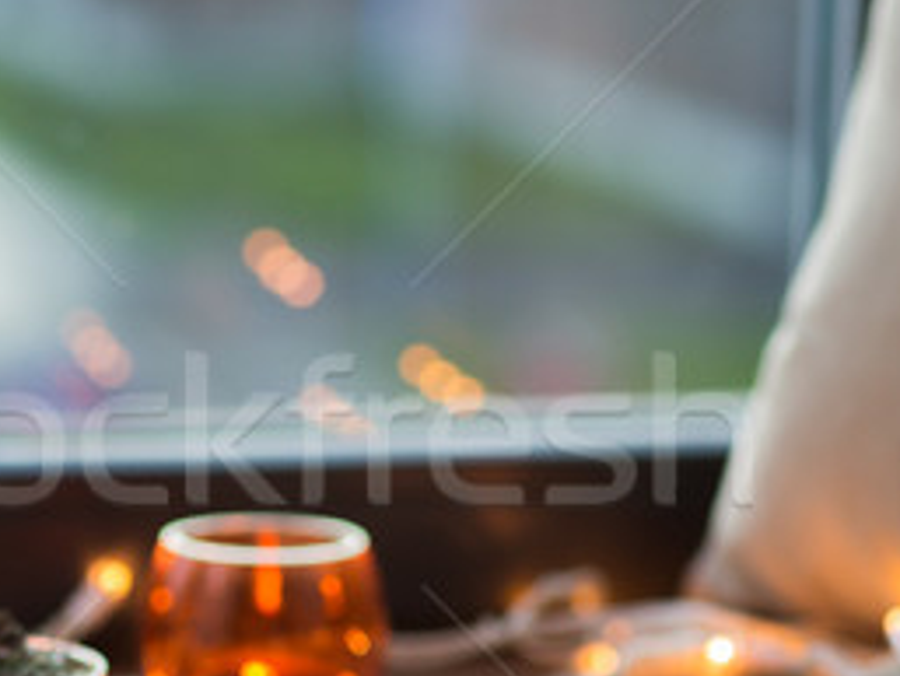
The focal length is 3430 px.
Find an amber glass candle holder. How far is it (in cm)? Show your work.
Position in the image: (264, 618)
Edge pixels: (145, 611), (386, 621)
Apparent span = √((386 - 145)² + (621 - 611)²) = 241 px
Real span ≈ 9.0 cm
Depth = focal length × real span / apparent span = 3430 × 9.0 / 241 = 128.1 cm
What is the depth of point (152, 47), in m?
1.460
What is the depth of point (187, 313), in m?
1.484
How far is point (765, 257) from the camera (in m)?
1.550
